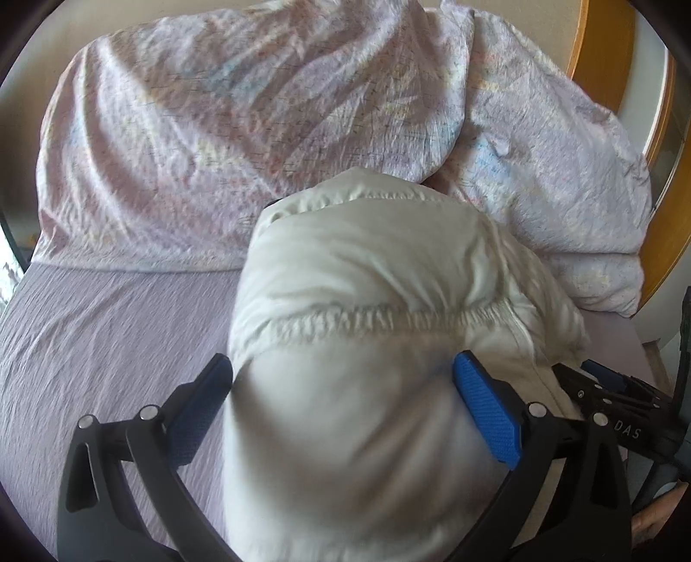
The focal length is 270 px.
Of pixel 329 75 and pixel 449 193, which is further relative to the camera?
pixel 449 193

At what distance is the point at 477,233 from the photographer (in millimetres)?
135

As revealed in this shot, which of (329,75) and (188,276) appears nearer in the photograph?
(329,75)

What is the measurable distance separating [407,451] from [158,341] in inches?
8.45

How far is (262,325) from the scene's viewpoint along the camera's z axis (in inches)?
4.20

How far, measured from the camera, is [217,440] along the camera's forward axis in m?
0.146

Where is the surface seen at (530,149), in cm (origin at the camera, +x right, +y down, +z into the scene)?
(21.5, -15.3, 21.8)

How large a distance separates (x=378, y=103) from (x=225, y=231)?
18.6cm

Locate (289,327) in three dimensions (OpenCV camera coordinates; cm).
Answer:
(-2.1, 1.8, 10.3)

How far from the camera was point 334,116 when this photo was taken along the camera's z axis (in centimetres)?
19.9

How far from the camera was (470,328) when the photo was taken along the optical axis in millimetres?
117

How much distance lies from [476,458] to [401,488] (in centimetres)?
3.2

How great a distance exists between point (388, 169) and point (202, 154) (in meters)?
0.168

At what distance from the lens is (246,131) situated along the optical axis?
0.607 ft

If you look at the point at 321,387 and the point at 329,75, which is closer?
the point at 321,387

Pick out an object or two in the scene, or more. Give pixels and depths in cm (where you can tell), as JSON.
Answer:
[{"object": "white jacket", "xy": [367, 302], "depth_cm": 10.6}, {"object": "lilac sheet", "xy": [108, 328]}]

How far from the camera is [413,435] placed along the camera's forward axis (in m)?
0.084

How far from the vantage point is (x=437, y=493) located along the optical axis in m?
0.068
